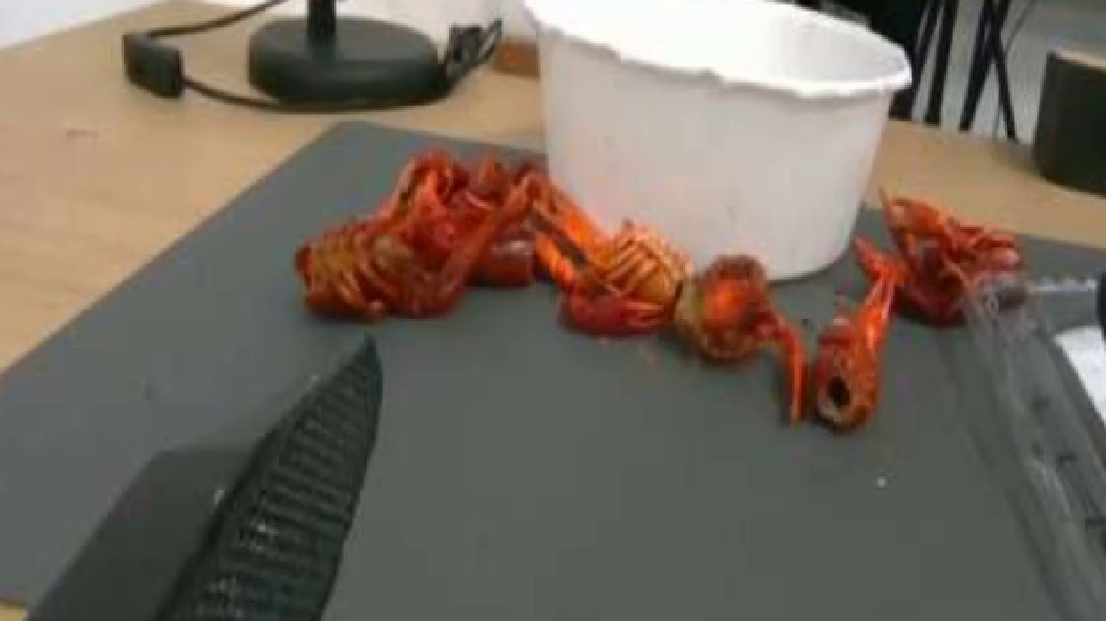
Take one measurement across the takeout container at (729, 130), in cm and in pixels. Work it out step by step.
Actual size ~ 18.1 cm
Edge pixels: (544, 88), (871, 163)
Size in pixels = sqrt((871 - 544)**2 + (163 - 88)**2) = 335 px
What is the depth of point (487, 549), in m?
0.281
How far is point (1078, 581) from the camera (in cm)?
30.1
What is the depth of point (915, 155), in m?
0.733
